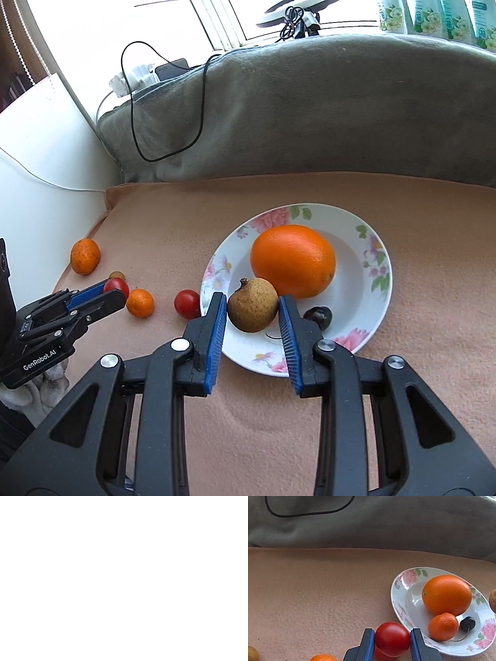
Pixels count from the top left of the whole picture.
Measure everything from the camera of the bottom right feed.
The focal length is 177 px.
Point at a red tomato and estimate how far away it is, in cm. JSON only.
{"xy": [393, 638], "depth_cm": 11.1}
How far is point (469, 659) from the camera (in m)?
0.218
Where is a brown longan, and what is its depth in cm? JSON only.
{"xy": [248, 657], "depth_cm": 13.0}
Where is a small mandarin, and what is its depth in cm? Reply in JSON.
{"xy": [442, 626], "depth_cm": 21.1}
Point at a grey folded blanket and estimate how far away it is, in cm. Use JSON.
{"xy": [367, 506], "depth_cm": 27.0}
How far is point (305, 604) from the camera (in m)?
0.224
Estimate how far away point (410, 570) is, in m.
0.297
